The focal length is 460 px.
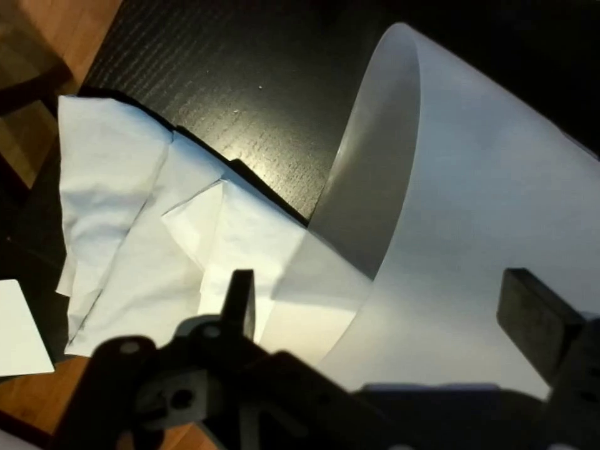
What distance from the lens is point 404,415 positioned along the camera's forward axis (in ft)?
0.28

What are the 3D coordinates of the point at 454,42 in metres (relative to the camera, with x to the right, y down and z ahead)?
(0.119, -0.141, 0.357)

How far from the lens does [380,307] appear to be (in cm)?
25.2

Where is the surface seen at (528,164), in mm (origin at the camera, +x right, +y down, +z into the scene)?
(120, -32, 244)

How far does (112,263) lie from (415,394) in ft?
1.15

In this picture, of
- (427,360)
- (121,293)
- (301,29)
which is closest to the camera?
(427,360)

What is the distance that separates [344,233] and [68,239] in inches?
9.46

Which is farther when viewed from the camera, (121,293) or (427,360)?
(121,293)

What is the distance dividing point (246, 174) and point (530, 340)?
0.980ft

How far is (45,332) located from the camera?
48.3 cm

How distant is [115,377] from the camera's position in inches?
3.77

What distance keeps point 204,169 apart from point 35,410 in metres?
1.09

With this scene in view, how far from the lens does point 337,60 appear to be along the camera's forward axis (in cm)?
36.3

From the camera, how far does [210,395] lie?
0.12 meters

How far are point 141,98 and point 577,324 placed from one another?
35.3 centimetres

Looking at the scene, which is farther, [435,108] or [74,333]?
[74,333]

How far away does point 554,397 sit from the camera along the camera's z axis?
84 mm

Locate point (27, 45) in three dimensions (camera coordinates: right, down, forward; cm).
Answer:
(-68.6, -45.2, 114.8)

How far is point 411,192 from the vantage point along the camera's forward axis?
0.23m

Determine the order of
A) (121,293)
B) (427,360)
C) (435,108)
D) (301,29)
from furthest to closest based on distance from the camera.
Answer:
(121,293), (301,29), (427,360), (435,108)

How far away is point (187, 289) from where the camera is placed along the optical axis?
0.40m

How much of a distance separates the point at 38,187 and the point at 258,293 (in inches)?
8.87
